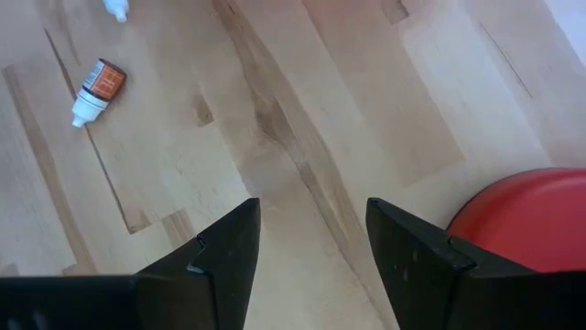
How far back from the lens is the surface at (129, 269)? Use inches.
8.0 in
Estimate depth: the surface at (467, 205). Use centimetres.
18.0 cm
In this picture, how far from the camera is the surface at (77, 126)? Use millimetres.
203 mm
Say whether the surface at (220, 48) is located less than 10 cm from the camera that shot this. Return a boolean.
false
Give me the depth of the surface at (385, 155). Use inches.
7.5 in
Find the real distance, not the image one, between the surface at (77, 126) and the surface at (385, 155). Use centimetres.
20.9 cm
